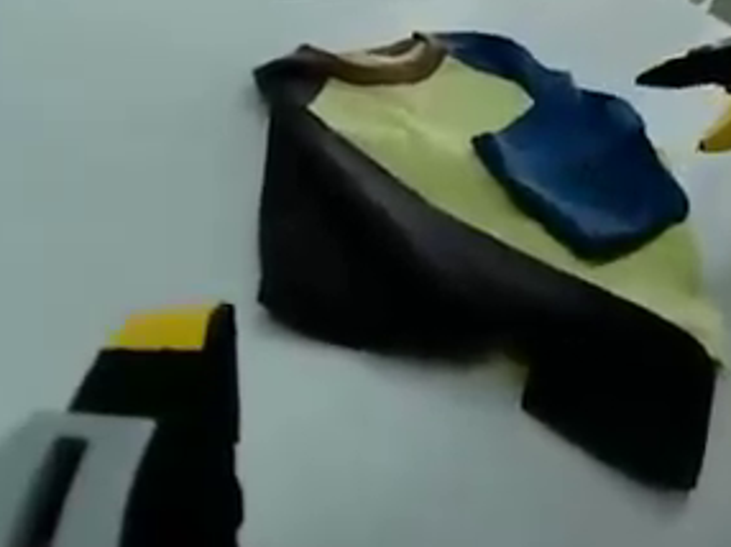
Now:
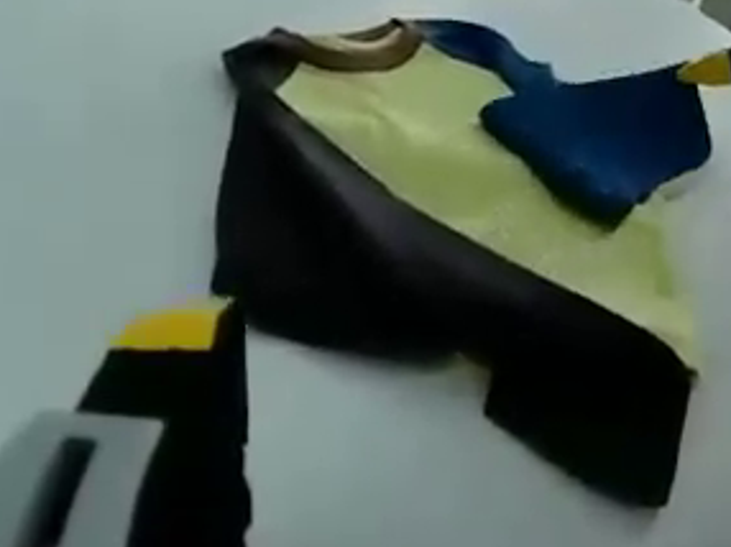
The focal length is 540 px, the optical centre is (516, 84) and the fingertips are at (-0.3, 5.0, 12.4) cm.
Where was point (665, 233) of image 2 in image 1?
[690, 233]
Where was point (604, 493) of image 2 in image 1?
[636, 478]
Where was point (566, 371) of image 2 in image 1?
[599, 365]
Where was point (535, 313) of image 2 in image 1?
[570, 312]
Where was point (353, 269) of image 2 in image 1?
[393, 275]
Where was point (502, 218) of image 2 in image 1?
[533, 222]
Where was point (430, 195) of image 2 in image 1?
[463, 202]
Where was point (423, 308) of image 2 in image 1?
[462, 309]
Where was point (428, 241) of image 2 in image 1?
[464, 247]
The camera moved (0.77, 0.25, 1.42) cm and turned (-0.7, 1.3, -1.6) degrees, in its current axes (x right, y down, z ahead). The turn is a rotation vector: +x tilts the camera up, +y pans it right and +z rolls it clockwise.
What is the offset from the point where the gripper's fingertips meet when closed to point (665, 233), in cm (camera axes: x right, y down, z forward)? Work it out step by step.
Match in image 1: (690, 233)
Lens distortion: too large to triangulate
Depth ≈ 34.0 cm
Right of the camera ≈ 9.9 cm
Down from the camera ≈ 10.0 cm
From the fingertips = (right, down, depth) - fingertips = (9.9, 10.0, 34.0) - (-0.3, 5.0, 12.4) = (10.2, 5.0, 21.6) cm
Would closing now pinch that exact spot? no
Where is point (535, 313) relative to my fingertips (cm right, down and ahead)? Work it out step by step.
Match in image 1: (570, 312)
Lens distortion: too large to triangulate
Depth ≈ 21.9 cm
Right of the camera ≈ 0.8 cm
Down from the camera ≈ 9.9 cm
From the fingertips = (right, down, depth) - fingertips = (0.8, 9.9, 21.9) - (-0.3, 5.0, 12.4) = (1.1, 4.9, 9.5) cm
Would closing now pinch that exact spot? no
